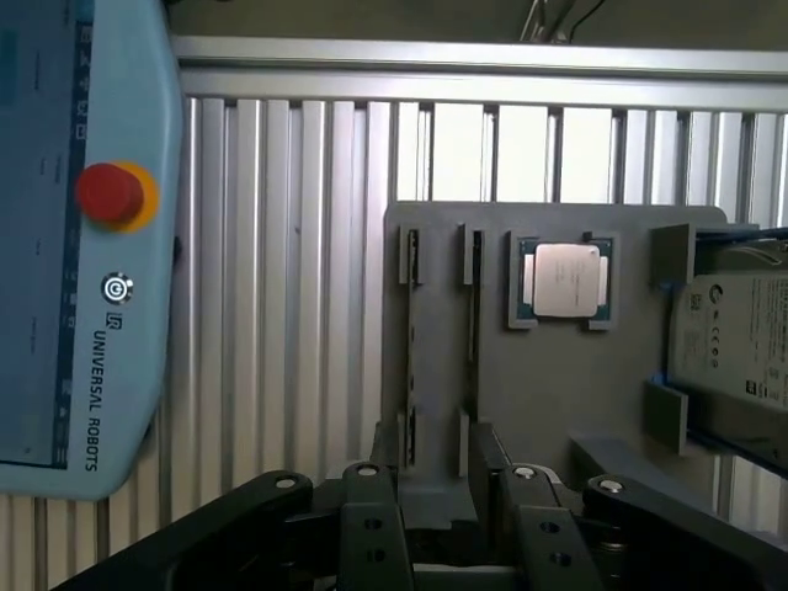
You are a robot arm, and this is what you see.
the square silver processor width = 3.9 centimetres
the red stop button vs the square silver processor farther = The square silver processor
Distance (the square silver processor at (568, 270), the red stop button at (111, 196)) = 24.7 centimetres
